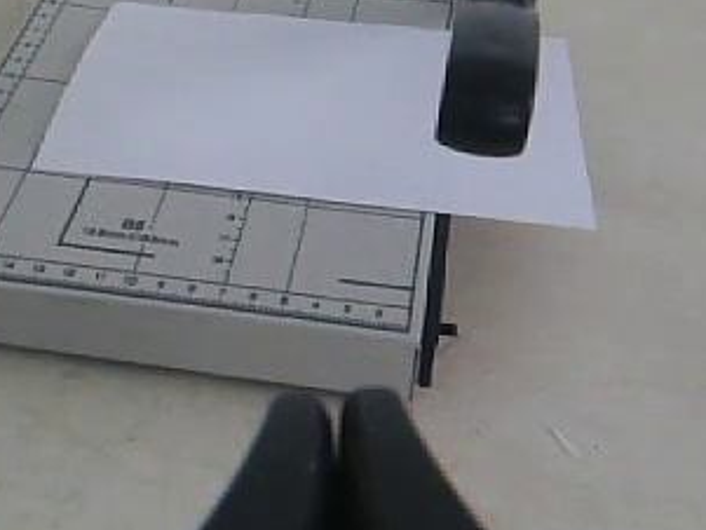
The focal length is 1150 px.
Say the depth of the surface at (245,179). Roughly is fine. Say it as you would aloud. four hundred nine millimetres
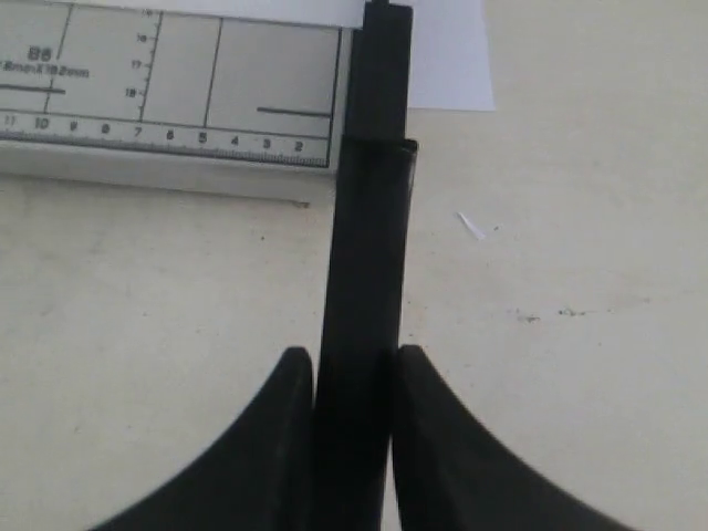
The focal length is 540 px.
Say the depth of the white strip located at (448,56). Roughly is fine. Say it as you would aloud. two hundred eighteen millimetres
